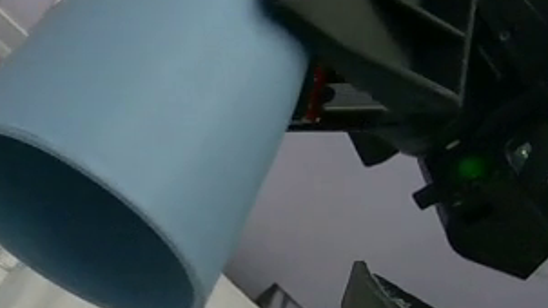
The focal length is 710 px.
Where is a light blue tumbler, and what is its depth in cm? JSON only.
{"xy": [109, 154], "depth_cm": 13.9}
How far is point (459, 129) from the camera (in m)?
0.333
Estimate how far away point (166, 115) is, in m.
0.148
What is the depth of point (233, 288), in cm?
79.5
